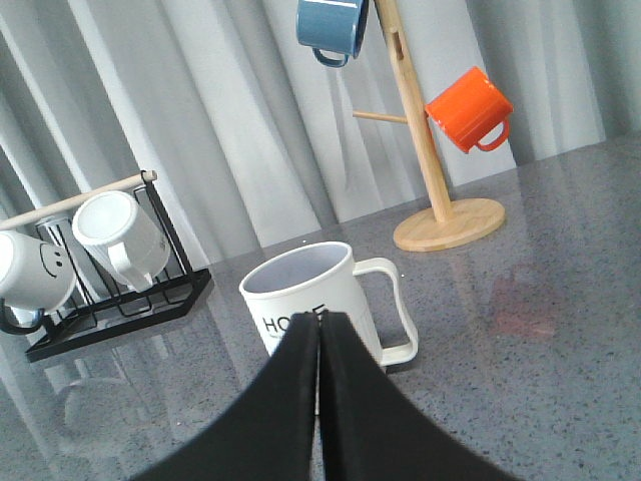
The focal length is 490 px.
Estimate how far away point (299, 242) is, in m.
0.759
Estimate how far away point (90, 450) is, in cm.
39.3
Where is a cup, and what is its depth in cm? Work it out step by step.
Position in the image: (322, 286)
Endpoints: (241, 291), (404, 308)
Span in the image = sqrt((404 - 241)^2 + (308 - 291)^2) = 164 px
True span ≈ 10.9 cm
Depth = focal length * true span / span in the image = 490 * 10.9 / 164 = 32.6 cm
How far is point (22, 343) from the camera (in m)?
0.699
